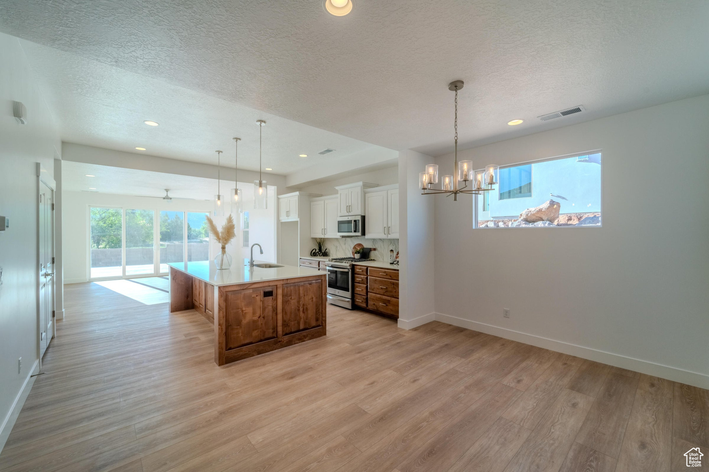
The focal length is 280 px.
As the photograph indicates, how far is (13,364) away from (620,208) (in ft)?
18.3

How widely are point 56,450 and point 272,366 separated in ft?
5.23

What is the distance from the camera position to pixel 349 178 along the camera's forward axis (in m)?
6.39

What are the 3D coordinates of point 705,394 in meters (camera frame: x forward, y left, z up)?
(2.46, -3.05, -1.38)

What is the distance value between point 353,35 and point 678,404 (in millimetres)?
3809

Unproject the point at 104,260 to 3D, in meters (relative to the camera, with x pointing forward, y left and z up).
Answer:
(8.93, 7.89, -0.78)

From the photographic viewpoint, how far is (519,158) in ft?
12.0

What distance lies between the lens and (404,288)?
424 cm

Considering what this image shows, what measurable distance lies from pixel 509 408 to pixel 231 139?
485cm

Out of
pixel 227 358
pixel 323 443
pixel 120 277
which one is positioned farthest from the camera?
pixel 120 277

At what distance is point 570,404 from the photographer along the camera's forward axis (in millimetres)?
2346

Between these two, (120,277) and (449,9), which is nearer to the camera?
(449,9)

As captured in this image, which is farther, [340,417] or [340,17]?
[340,417]

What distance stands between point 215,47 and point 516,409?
11.5 ft

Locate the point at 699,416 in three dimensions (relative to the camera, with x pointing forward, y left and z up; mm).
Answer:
(2184, -2658, -1391)

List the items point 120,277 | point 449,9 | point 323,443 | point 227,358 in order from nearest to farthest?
point 449,9, point 323,443, point 227,358, point 120,277

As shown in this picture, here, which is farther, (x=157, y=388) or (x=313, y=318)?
(x=313, y=318)

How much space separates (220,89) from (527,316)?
4270 millimetres

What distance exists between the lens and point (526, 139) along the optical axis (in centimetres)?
361

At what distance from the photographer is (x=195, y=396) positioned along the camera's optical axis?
8.03 feet

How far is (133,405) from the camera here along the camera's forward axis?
7.59 ft

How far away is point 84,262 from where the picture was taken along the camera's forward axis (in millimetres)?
8594

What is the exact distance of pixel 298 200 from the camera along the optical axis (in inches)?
264
